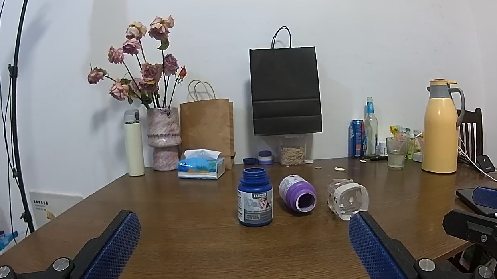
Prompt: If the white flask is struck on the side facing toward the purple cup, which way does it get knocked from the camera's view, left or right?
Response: left

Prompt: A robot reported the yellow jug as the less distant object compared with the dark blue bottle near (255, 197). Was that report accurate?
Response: no

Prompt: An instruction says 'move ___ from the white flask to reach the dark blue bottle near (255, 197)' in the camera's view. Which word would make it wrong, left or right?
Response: left

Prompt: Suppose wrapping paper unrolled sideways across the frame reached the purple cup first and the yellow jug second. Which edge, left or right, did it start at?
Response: left

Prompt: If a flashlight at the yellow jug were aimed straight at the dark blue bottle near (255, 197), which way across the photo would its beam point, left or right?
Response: left

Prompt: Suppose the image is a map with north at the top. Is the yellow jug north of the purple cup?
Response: yes

